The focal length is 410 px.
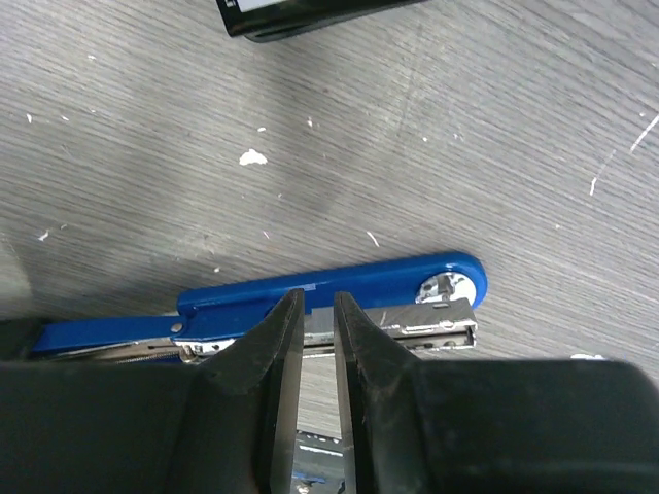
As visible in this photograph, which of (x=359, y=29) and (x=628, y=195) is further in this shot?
(x=628, y=195)

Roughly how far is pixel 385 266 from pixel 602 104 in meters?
0.106

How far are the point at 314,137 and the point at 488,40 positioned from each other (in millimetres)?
68

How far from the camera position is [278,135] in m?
0.155

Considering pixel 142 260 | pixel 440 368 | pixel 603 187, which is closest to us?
pixel 440 368

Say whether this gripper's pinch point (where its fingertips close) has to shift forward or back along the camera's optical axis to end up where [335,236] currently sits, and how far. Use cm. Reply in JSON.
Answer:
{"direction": "forward", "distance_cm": 3.6}

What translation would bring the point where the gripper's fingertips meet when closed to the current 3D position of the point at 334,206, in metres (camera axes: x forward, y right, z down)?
(0.026, 0.007, -0.037)

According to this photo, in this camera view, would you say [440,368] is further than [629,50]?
No

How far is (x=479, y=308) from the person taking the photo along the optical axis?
0.216 m

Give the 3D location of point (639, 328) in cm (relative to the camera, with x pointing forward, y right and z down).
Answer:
(22.9, 18.1, 4.4)

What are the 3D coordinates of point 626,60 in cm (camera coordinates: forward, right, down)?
(13.9, 10.5, -6.6)

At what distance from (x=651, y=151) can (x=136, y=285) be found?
9.33 inches

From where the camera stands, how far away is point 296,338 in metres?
0.121

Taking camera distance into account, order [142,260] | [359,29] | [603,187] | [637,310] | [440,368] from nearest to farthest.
[440,368] → [359,29] → [603,187] → [142,260] → [637,310]

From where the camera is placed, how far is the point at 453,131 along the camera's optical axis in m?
0.154

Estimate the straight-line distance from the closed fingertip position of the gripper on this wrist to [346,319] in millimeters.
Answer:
39

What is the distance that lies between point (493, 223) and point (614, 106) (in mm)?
62

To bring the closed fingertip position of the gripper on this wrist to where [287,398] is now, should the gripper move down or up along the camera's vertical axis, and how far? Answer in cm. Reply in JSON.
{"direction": "down", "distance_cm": 1.8}

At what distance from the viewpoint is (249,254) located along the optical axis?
0.191m

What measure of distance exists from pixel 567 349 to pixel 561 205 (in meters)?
0.110

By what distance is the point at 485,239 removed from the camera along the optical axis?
187 mm

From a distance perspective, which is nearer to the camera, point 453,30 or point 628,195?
point 453,30

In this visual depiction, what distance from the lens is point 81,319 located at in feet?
0.715

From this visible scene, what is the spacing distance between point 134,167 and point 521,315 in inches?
8.11

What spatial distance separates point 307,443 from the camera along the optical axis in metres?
0.308

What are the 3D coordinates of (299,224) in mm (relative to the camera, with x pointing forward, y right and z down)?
(181, -11, -12)

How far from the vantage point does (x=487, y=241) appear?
18.8cm
